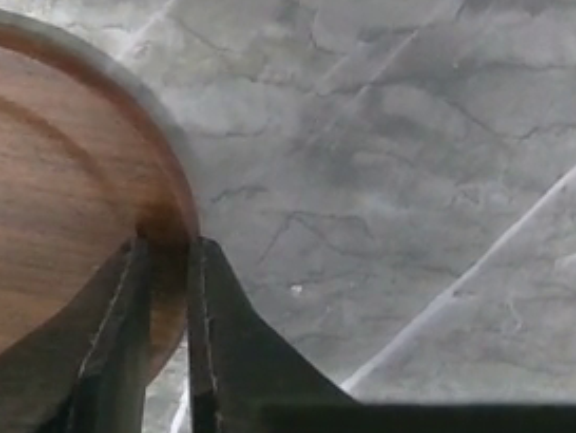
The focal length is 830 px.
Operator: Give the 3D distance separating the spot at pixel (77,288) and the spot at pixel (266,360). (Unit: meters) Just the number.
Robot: 0.073
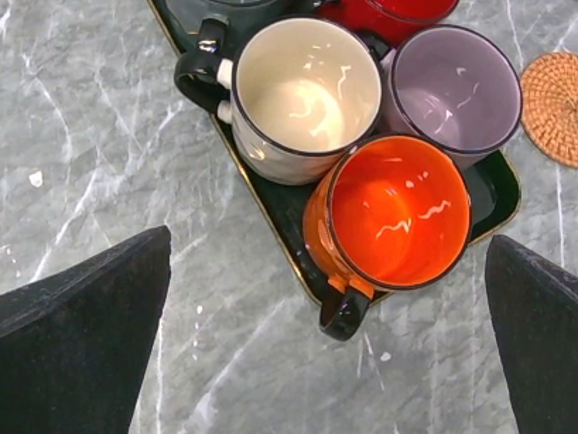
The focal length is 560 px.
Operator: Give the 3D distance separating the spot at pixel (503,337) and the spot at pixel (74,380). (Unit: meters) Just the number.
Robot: 0.092
